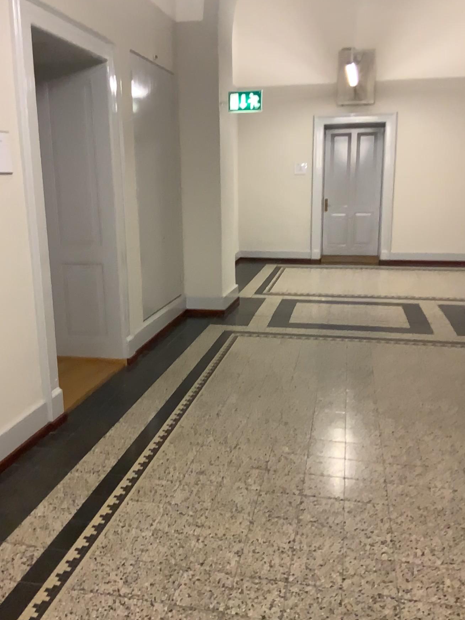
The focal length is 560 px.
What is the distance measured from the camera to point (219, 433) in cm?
338

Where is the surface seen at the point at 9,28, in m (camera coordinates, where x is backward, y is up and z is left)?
(-2.84, 1.44, 1.15)

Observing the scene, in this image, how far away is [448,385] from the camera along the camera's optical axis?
13.4 feet

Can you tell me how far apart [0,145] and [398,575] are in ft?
8.81

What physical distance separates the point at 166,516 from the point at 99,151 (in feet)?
9.23

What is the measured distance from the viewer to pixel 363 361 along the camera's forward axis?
4.62 m

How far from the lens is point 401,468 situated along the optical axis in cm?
297

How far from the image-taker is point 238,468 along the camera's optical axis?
298cm

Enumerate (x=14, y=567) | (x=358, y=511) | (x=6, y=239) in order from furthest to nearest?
(x=6, y=239), (x=358, y=511), (x=14, y=567)

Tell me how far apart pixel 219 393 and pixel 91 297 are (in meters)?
1.37

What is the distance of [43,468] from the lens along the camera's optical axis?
297 cm

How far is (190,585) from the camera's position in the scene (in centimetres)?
215

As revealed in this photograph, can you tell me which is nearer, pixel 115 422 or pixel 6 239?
pixel 6 239

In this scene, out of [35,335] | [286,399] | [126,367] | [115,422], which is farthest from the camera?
[126,367]

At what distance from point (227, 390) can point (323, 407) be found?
69cm

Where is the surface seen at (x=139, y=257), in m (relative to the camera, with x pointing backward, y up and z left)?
(-4.87, 0.45, 0.80)

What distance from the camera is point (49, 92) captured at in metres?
4.22

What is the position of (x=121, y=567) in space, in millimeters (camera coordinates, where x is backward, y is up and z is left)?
(-2243, -1005, 437)

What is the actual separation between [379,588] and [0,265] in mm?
2331

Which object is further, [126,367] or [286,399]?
[126,367]

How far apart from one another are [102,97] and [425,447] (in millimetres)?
3260

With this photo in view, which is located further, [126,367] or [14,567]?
[126,367]

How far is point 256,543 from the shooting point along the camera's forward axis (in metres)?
2.38
